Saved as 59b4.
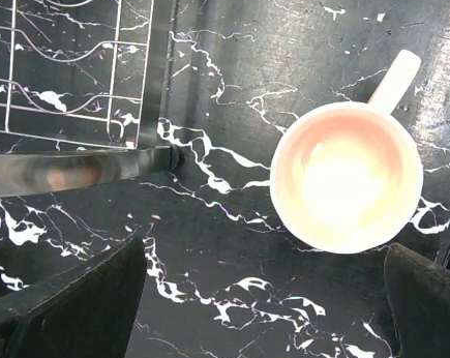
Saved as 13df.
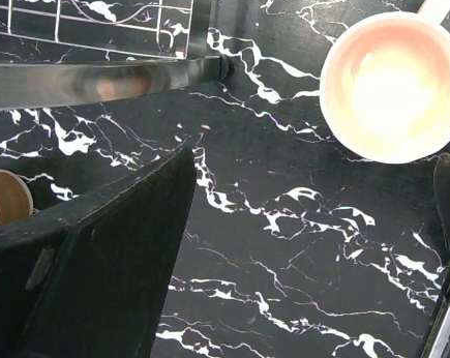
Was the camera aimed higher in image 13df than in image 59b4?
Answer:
no
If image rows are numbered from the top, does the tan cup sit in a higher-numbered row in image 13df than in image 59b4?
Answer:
no
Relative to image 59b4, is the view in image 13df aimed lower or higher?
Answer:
lower
